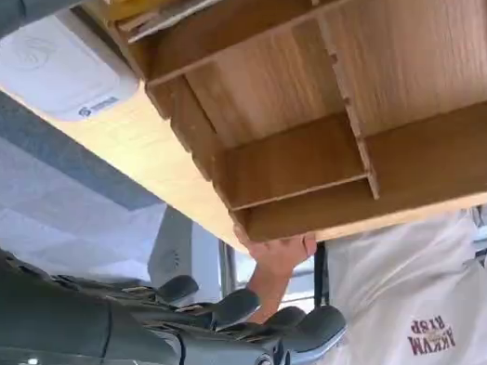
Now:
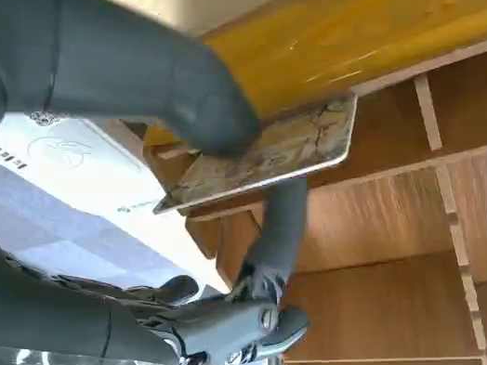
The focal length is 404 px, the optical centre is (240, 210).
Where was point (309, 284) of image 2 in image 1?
[245, 156]
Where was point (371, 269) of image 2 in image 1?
[291, 133]
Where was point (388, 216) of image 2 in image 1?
[299, 85]
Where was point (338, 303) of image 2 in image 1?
[268, 161]
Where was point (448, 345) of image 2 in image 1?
[346, 172]
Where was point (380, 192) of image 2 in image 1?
[291, 64]
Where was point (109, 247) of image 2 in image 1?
[54, 212]
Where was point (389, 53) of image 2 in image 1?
out of view
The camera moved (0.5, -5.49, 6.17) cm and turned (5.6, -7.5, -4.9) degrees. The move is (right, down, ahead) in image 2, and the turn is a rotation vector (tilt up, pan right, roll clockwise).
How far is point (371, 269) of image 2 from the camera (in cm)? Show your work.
In image 1: (291, 133)
Lens distortion: small
With the camera's turn undone = (291, 133) rotated by (-5.6, 7.5, 4.9) degrees = (350, 179)
Disparity in y = 179 - 269 = -90 px
Pixels from centre = 179 - 210 = -31 px
Depth = (focal length * move down - pixels from centre * move ahead) / disparity = (404 * (-5.49) - (-31) * 6.17) / (-90) = (-2217.96 - (-191.27)) / (-90) = -2026.69 / (-90) = 22.5 cm
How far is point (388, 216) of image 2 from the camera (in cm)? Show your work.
In image 1: (299, 85)
Lens distortion: small
With the camera's turn undone = (299, 85) rotated by (-5.6, 7.5, 4.9) degrees = (361, 132)
Disparity in y = 132 - 216 = -84 px
Pixels from centre = 132 - 210 = -78 px
Depth = (focal length * move down - pixels from centre * move ahead) / disparity = (404 * (-5.49) - (-78) * 6.17) / (-84) = (-2217.96 - (-481.26)) / (-84) = -1736.7 / (-84) = 20.7 cm
